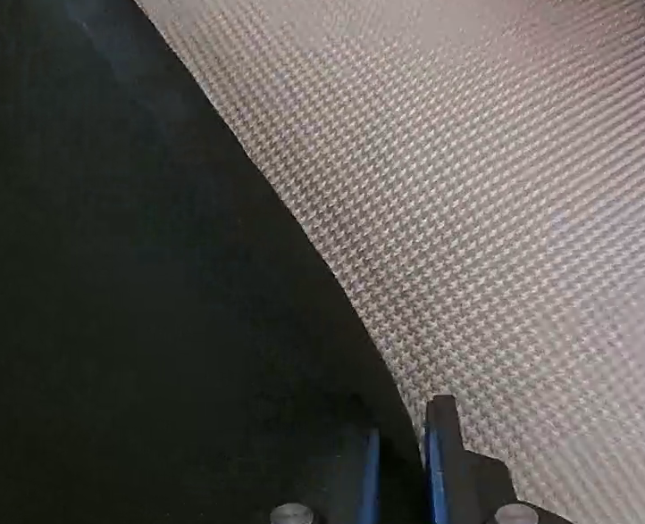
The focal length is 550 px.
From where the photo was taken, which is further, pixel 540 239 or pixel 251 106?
pixel 251 106

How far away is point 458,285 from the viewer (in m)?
0.131

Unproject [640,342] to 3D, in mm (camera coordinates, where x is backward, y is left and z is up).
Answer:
(-118, -78, -20)

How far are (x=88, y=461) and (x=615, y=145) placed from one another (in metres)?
0.168

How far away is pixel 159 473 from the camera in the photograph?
0.427ft

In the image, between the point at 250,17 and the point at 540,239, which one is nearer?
the point at 540,239

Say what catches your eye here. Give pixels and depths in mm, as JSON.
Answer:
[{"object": "tan bed", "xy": [498, 166], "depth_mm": 138}, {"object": "black pants", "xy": [6, 243], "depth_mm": 149}]

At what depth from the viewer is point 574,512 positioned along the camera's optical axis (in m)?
0.110

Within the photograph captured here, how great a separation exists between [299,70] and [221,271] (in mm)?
66

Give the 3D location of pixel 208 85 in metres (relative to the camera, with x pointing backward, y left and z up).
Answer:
(-0.164, 0.037, 0.055)

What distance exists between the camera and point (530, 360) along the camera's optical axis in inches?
4.84

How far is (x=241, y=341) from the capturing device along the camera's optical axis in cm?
13.5

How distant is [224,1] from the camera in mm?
174

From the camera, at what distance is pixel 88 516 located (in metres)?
0.129

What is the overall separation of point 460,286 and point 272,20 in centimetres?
10.6

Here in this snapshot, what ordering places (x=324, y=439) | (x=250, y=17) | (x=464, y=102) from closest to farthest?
1. (x=324, y=439)
2. (x=464, y=102)
3. (x=250, y=17)

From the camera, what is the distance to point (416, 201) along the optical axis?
14.0 cm

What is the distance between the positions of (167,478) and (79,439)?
28 millimetres
